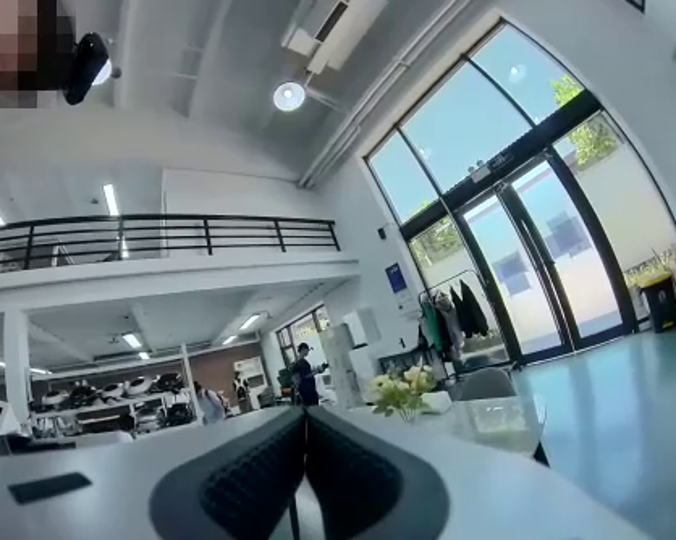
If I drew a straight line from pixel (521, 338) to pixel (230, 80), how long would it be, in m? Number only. 6.58
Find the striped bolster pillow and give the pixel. Striped bolster pillow not visible
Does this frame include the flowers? Yes
